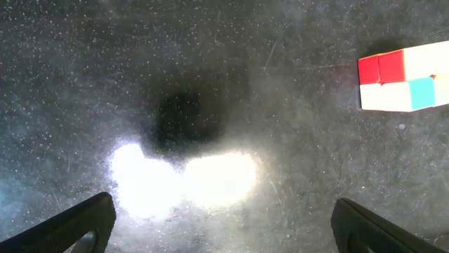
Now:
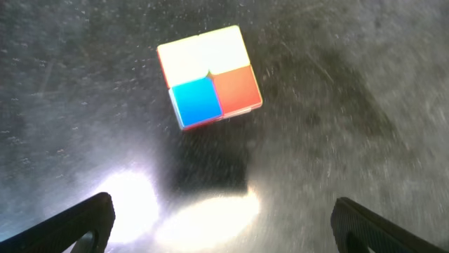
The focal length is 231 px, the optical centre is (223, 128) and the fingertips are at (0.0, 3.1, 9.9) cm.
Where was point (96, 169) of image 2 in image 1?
[296, 133]
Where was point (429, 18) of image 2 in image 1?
out of view
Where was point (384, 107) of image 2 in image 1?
out of view
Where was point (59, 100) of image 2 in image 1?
[277, 74]
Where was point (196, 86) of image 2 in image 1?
[424, 81]
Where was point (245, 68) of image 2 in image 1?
out of view
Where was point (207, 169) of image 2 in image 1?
[370, 142]
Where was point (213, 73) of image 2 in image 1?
[436, 74]
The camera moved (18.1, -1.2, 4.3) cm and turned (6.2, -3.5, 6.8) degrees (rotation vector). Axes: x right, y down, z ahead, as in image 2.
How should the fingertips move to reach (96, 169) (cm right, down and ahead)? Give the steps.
In image 1: (296, 133)
Lens distortion: small
Without the rotation = (296, 133) rotated by (-6.2, 3.5, -6.8) degrees = (314, 149)
Disparity in x = 314 - 96 = 218 px
Pixels from centre = 314 - 223 = 91 px
Depth = (focal length * move right - pixels from centre * move ahead) / disparity = (231 * 18.1 - 91 * 4.3) / 218 = (4181.1 - 391.3) / 218 = 3789.8 / 218 = 17.4 cm
Right of the camera = (x - centre x) * depth / focal length = (96 - 223) * 17.4 / 231 = -9.6 cm
Down from the camera = (y - centre y) * depth / focal length = (169 - 128) * 17.4 / 231 = 3.1 cm
Offset = (right, down, depth) - fingertips = (-9.6, 3.1, 17.4) - (0.0, 3.1, 9.9) = (-9.6, 0.0, 7.5) cm
Would the fingertips close on that exact spot? no
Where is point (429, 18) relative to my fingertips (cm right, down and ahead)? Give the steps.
In image 1: out of view, so can't triangulate
Depth ≈ 20.7 cm
Right of the camera ≈ 18.7 cm
Down from the camera ≈ -10.0 cm
Offset = (right, down, depth) - fingertips = (18.7, -10.0, 20.7) - (0.0, 3.1, 9.9) = (18.7, -13.1, 10.8) cm
Would the fingertips close on that exact spot? no
